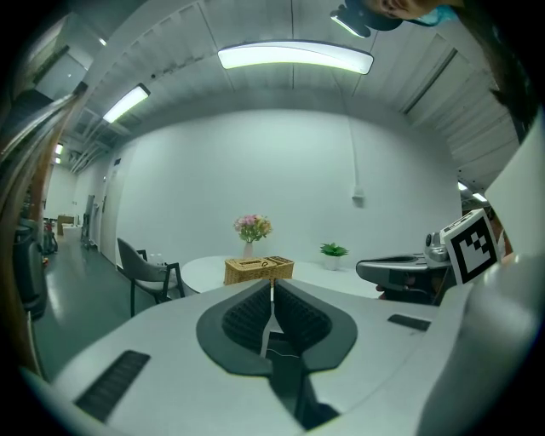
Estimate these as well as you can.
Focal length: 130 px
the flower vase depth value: 0.808 meters.
